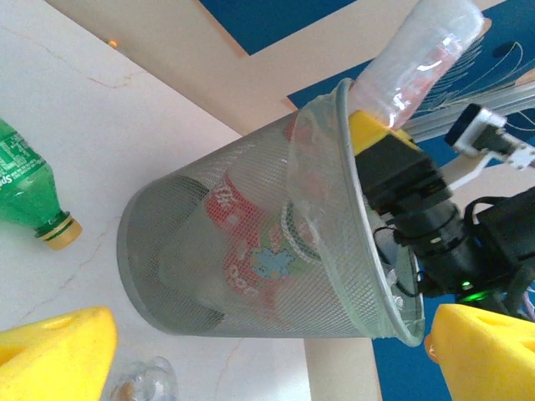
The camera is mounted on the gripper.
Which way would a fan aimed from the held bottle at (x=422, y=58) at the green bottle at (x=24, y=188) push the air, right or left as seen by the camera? Left
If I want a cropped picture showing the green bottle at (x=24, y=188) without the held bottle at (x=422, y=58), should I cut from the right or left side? Right
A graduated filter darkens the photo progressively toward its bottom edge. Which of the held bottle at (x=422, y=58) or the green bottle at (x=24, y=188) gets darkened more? The green bottle
